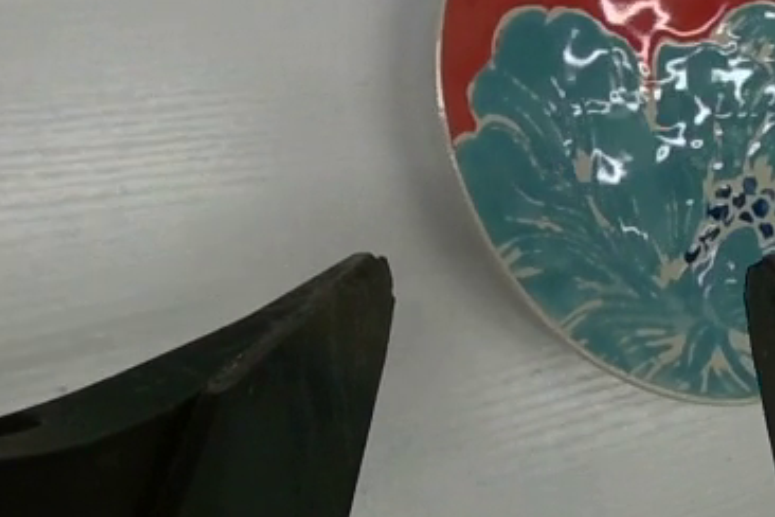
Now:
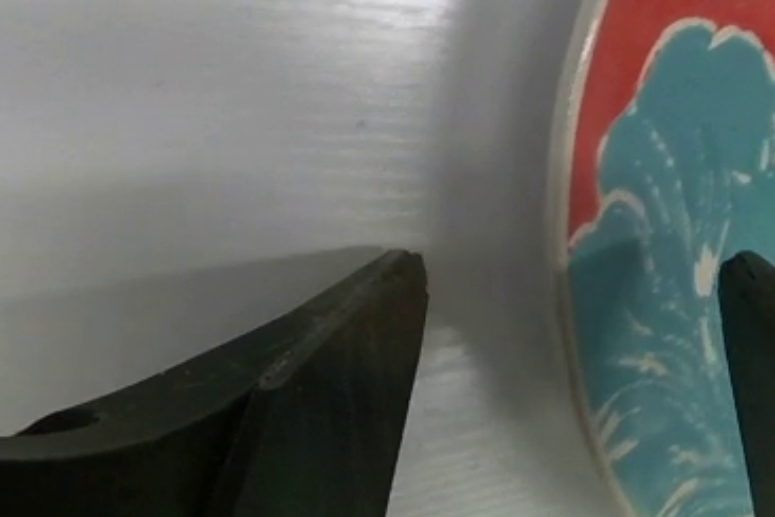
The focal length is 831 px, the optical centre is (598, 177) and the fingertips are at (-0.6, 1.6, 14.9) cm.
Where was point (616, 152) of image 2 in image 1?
[484, 92]
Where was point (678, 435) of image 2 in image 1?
[581, 271]
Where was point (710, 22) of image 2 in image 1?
[539, 6]
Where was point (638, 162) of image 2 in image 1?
[506, 98]
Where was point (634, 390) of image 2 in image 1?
[533, 239]
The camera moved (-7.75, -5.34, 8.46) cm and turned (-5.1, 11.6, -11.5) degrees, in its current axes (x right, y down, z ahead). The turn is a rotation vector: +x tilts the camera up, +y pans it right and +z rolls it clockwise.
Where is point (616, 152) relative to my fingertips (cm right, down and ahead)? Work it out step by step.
In image 1: (484, 92)
Lens distortion: small
Corrected for the turn = (484, 92) rotated by (5.1, -11.6, 11.5) degrees = (332, -29)
Shift in x = 332 - 616 = -284 px
Pixels from centre = 332 - 598 = -266 px
Depth = (focal length · move right - pixels from centre · move ahead) / shift = (831 · (-7.75) - (-266) · 8.46) / (-284) = (-6440.25 - (-2250.36)) / (-284) = -4189.89 / (-284) = 14.8 cm
Right of the camera = (x - centre x) · depth / focal length = (616 - 598) · 14.8 / 831 = 0.3 cm
Down from the camera = (y - centre y) · depth / focal length = (152 - 177) · 14.8 / 831 = -0.4 cm
From the fingertips = (right, down, depth) - fingertips = (0.3, -0.4, 14.8) - (-0.6, 1.6, 14.9) = (0.9, -2.0, -0.1) cm
If I closed now, would that point be between the fingertips? no
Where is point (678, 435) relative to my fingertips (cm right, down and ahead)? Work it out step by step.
In image 1: (581, 271)
Lens distortion: small
Corrected for the turn = (581, 271) rotated by (5.1, -11.6, 11.5) degrees = (400, 176)
Shift in x = 400 - 678 = -278 px
Pixels from centre = 400 - 598 = -198 px
Depth = (focal length · move right - pixels from centre · move ahead) / shift = (831 · (-7.75) - (-198) · 8.46) / (-278) = (-6440.25 - (-1675.08)) / (-278) = -4765.17 / (-278) = 17.1 cm
Right of the camera = (x - centre x) · depth / focal length = (678 - 598) · 17.1 / 831 = 1.6 cm
Down from the camera = (y - centre y) · depth / focal length = (435 - 177) · 17.1 / 831 = 5.3 cm
From the fingertips = (right, down, depth) - fingertips = (1.6, 5.3, 17.1) - (-0.6, 1.6, 14.9) = (2.2, 3.7, 2.2) cm
If I closed now, would that point be between the fingertips? no
